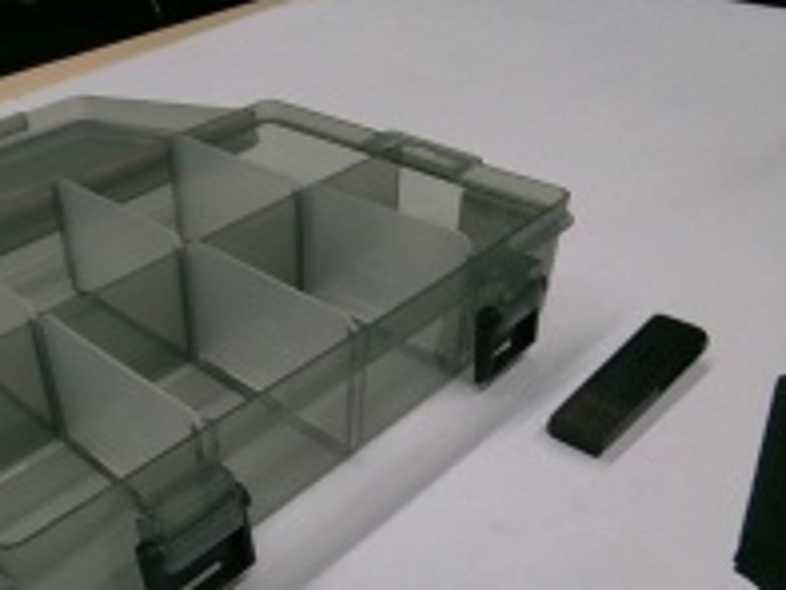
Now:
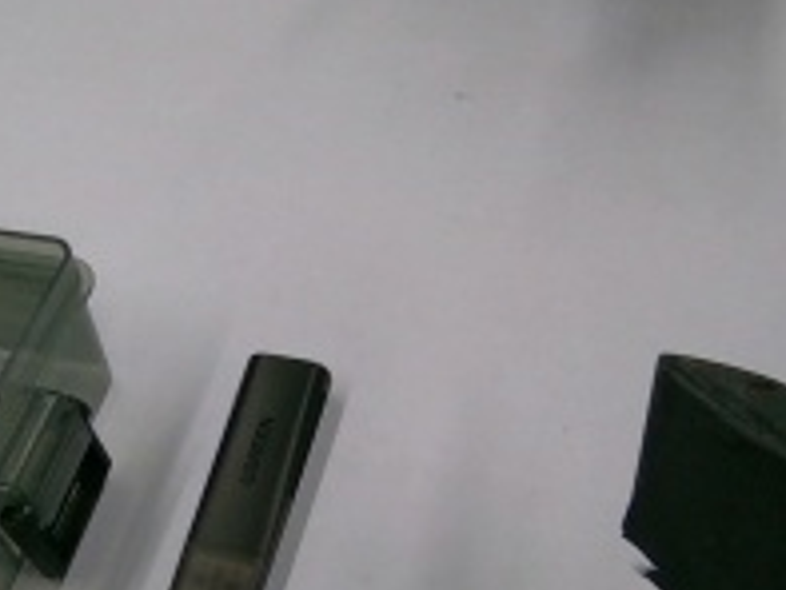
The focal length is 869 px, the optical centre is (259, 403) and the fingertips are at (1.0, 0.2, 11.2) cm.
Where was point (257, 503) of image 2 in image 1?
[637, 383]
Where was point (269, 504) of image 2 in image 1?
[647, 387]
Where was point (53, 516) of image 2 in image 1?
[491, 349]
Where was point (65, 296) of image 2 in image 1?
[543, 228]
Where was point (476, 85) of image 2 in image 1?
out of view
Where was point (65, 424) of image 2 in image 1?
[532, 282]
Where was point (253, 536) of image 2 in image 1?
[632, 395]
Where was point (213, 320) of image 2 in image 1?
[623, 304]
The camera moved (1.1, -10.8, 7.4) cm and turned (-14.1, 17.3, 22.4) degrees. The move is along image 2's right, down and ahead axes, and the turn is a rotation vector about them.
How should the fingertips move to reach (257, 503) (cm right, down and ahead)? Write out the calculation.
Match in image 1: (637, 383)
Lens distortion: small
With the camera's turn undone = (637, 383) rotated by (14.1, -17.3, -22.4) degrees = (294, 85)
Disparity in y = 85 - 503 = -418 px
Pixels from centre = 85 - 403 = -318 px
Depth = (focal length · move down - pixels from centre · move ahead) / disparity = (869 · (-10.8) - (-318) · 7.4) / (-418) = (-9385.2 - (-2353.2)) / (-418) = -7032 / (-418) = 16.8 cm
Right of the camera = (x - centre x) · depth / focal length = (257 - 259) · 16.8 / 869 = 0.0 cm
Down from the camera = (y - centre y) · depth / focal length = (503 - 403) · 16.8 / 869 = 1.9 cm
Offset = (right, down, depth) - fingertips = (0.0, 1.9, 16.8) - (1.0, 0.2, 11.2) = (-1.0, 1.7, 5.6) cm
Would closing now pinch that exact spot? no
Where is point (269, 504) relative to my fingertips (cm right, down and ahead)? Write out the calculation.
Match in image 1: (647, 387)
Lens distortion: small
With the camera's turn undone = (647, 387) rotated by (14.1, -17.3, -22.4) degrees = (304, 86)
Disparity in y = 86 - 504 = -418 px
Pixels from centre = 86 - 403 = -317 px
Depth = (focal length · move down - pixels from centre · move ahead) / disparity = (869 · (-10.8) - (-317) · 7.4) / (-418) = (-9385.2 - (-2345.8)) / (-418) = -7039.4 / (-418) = 16.8 cm
Right of the camera = (x - centre x) · depth / focal length = (269 - 259) · 16.8 / 869 = 0.2 cm
Down from the camera = (y - centre y) · depth / focal length = (504 - 403) · 16.8 / 869 = 2.0 cm
Offset = (right, down, depth) - fingertips = (0.2, 2.0, 16.8) - (1.0, 0.2, 11.2) = (-0.8, 1.8, 5.6) cm
Would closing now pinch that exact spot? no
